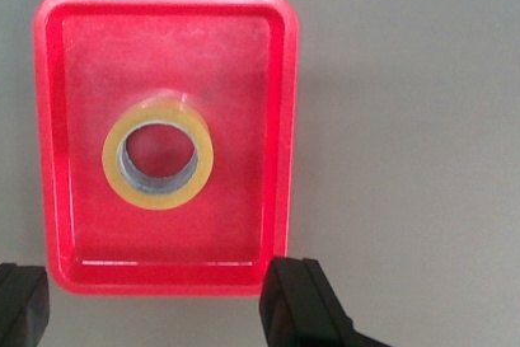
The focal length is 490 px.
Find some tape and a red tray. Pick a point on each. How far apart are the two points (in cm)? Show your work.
Tape: at (137, 188), depth: about 51.4 cm
Red tray: at (196, 68), depth: about 52.7 cm
Difference across the image: about 14.1 cm
Depth difference = 52.7 - 51.4 = 1.3 cm
Total distance = sqrt(difference across the image^2 + depth difference^2) = sqrt(14.1^2 + 1.3^2) = 14.2 cm
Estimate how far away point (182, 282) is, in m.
0.558
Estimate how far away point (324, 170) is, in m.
0.552
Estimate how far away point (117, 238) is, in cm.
56.9
